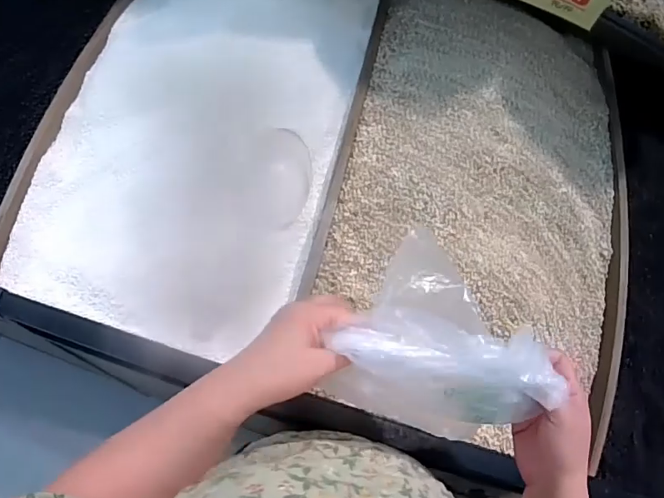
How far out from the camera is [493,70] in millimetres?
720

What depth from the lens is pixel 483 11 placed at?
752 mm

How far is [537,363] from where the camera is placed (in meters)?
0.378

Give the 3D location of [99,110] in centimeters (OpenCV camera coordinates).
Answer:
(-31.1, -20.4, 64.8)

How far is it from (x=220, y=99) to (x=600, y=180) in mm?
560

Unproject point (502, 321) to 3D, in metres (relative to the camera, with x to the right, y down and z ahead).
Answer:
(0.211, 0.081, 0.599)

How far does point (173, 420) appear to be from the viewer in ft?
1.189

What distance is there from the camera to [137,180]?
0.600m

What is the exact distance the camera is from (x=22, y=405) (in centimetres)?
123.9

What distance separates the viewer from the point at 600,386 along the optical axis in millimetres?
586

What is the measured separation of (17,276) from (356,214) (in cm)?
43.8

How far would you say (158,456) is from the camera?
0.349m

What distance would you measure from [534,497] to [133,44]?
0.752 m

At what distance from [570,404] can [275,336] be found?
0.254m

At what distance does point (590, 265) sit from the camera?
2.149ft

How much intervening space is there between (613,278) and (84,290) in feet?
2.273

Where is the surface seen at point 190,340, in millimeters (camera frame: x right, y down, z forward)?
(-161, 104, 565)
